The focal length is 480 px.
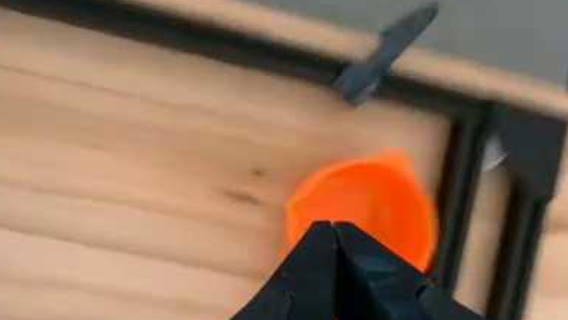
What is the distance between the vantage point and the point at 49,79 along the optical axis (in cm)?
30.5

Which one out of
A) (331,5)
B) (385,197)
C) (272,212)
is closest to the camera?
(385,197)

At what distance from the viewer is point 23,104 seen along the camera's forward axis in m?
0.303

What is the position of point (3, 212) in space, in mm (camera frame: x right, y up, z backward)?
(-174, -32, -303)

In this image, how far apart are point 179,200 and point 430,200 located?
0.566 ft

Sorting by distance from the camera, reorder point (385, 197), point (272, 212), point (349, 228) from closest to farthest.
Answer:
point (349, 228), point (385, 197), point (272, 212)

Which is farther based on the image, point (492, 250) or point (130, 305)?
point (492, 250)

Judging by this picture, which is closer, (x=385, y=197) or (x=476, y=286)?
(x=385, y=197)

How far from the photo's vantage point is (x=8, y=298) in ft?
0.997

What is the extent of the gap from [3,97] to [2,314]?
0.136m

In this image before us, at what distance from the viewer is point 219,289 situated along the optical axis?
0.322 meters

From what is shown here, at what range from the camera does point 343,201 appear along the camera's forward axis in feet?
1.002

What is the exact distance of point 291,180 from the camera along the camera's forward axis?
0.328 metres

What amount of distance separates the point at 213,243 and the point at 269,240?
0.037 meters

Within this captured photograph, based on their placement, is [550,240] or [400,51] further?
[550,240]

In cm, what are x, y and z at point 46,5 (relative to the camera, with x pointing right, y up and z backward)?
(-14.4, 9.4, -29.5)

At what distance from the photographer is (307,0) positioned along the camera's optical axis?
3.898ft

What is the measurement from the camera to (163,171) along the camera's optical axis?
0.316 metres

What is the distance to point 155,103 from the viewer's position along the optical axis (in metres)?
0.315

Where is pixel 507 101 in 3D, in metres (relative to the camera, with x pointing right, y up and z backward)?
(0.152, 0.039, -0.324)

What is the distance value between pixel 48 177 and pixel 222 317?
0.472ft

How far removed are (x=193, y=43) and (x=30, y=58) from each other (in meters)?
0.102

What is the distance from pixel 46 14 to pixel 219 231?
0.174 metres
